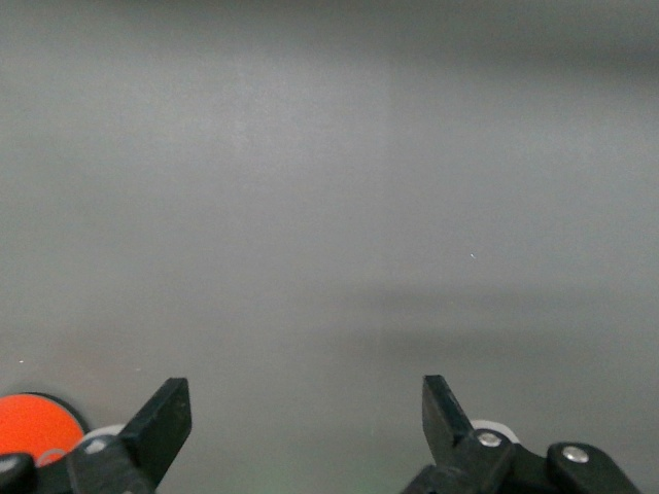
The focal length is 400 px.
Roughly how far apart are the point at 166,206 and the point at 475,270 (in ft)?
1.543

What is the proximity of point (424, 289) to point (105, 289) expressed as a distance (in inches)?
19.18

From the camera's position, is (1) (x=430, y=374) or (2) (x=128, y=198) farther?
(1) (x=430, y=374)

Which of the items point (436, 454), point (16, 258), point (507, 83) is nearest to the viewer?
point (436, 454)

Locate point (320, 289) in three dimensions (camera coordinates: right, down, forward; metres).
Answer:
(-0.018, 0.058, 0.606)

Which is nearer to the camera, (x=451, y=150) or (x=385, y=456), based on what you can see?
(x=451, y=150)

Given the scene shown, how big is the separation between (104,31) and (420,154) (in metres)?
0.474

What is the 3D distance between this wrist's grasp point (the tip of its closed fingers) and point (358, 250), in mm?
440

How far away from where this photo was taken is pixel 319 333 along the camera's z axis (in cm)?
61.7

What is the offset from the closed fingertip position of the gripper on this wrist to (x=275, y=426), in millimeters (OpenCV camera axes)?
(-82, 221, 478)

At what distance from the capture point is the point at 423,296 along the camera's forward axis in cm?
60.7

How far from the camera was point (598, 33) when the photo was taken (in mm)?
547

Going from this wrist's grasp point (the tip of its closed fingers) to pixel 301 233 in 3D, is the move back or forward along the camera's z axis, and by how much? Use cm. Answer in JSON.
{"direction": "forward", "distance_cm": 42.9}

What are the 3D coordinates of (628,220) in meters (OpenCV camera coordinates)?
(0.441, -0.046, 0.589)

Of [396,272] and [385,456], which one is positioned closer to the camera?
[396,272]

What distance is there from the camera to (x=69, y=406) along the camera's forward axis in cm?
63.6

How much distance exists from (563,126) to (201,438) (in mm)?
735

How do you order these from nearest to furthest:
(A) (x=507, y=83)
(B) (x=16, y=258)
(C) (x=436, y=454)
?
(C) (x=436, y=454) → (A) (x=507, y=83) → (B) (x=16, y=258)

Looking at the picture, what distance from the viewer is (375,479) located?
657 mm

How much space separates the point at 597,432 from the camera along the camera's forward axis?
0.642 meters

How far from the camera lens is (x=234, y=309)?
2.007ft

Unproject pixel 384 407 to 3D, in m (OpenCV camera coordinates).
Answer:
(0.083, 0.249, 0.636)

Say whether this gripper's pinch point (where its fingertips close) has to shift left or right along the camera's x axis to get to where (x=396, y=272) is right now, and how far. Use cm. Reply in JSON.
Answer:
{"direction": "right", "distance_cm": 10.7}

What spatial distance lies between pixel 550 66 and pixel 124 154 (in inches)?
24.38

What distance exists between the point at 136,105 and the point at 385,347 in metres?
0.511

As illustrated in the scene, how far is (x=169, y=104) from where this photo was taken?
56.4 cm

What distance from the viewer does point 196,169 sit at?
57.8 cm
